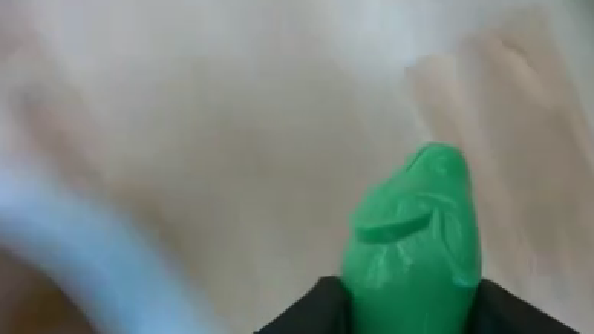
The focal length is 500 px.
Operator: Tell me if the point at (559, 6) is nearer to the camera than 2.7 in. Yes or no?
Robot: No
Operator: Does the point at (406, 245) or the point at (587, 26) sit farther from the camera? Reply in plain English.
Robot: It would be the point at (587, 26).
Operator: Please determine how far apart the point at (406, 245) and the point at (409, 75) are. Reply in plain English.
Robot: Close to 3.6 in.
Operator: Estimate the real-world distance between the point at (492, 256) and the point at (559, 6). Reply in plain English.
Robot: Looks like 3.5 in.
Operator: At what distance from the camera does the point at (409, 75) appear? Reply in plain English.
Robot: 6.7 in or so.
